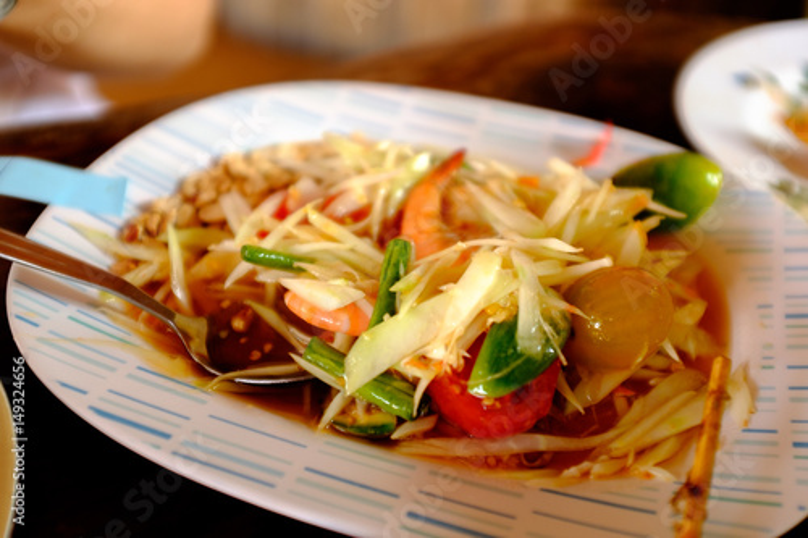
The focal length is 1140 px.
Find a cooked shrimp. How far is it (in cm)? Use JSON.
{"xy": [430, 209], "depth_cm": 40.2}
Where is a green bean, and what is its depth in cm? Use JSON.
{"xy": [372, 390], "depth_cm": 35.1}
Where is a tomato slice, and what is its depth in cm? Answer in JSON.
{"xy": [495, 407], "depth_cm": 34.2}
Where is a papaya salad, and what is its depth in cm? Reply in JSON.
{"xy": [456, 299], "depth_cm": 34.9}
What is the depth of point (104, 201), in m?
0.406
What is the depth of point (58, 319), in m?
0.350
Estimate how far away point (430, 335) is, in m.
0.348
